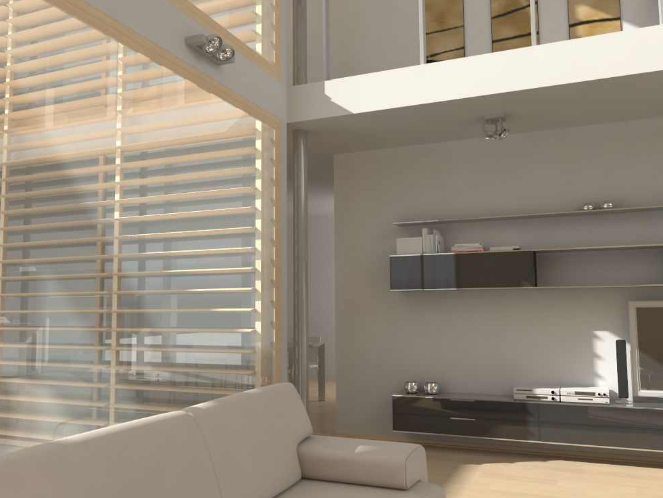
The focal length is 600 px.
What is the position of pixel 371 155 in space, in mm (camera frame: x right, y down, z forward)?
(381, -894, 5727)

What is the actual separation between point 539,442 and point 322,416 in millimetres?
2673

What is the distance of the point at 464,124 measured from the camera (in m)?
4.95

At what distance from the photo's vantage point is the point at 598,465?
4553 millimetres

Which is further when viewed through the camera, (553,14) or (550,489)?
(553,14)

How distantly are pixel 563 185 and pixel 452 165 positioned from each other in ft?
3.18

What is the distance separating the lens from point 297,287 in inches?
193

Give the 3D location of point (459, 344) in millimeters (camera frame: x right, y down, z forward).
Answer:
(1121, 833, 5256)

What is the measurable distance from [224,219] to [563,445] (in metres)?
3.27

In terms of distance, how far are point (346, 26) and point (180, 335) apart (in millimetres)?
3805

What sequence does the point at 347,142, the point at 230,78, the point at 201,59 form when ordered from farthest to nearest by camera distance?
the point at 347,142 > the point at 230,78 > the point at 201,59

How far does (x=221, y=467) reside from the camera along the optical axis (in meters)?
2.22

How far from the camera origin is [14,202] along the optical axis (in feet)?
8.19

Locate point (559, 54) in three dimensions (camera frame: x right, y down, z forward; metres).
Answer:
(1.55, -1.32, 4.07)

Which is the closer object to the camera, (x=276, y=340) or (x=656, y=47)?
(x=656, y=47)

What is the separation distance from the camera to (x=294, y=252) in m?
4.96

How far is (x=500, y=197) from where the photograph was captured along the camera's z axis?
522 cm

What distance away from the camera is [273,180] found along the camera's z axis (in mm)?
4605

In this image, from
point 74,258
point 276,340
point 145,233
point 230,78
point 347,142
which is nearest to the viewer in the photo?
point 74,258

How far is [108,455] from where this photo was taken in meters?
1.80

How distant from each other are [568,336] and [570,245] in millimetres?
753

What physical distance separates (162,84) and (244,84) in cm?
93

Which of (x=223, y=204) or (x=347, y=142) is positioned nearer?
(x=223, y=204)
